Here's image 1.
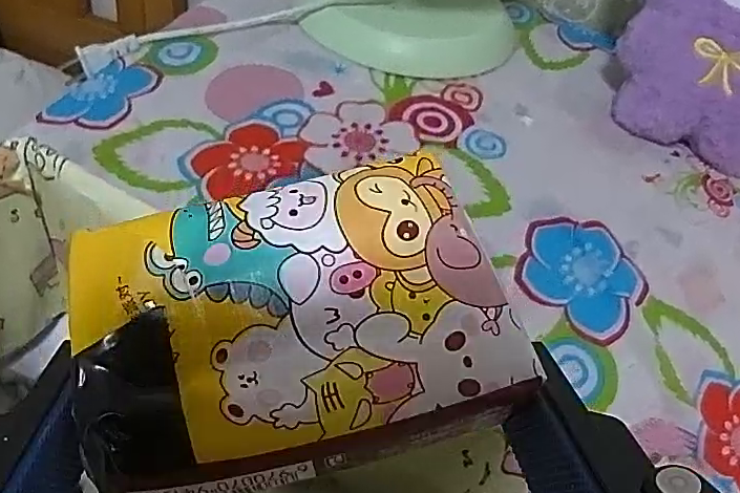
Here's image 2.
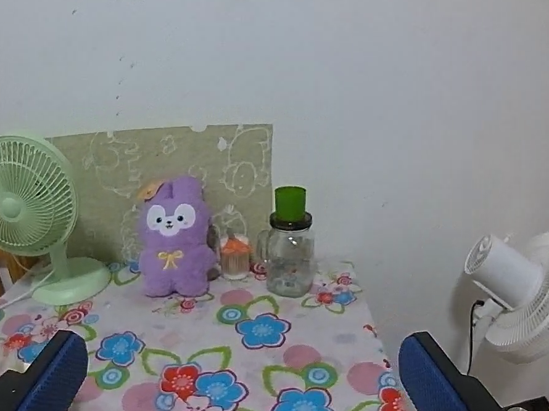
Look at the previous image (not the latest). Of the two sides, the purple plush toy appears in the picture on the right.
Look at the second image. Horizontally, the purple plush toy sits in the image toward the left.
